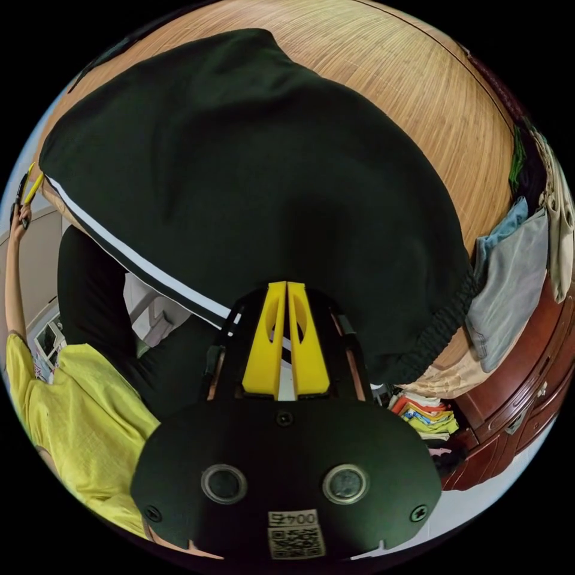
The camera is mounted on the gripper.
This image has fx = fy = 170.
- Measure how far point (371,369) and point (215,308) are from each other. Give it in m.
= 0.214
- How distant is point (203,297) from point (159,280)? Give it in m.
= 0.067
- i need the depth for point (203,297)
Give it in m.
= 0.180
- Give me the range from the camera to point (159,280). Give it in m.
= 0.173
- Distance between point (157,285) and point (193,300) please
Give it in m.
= 0.056
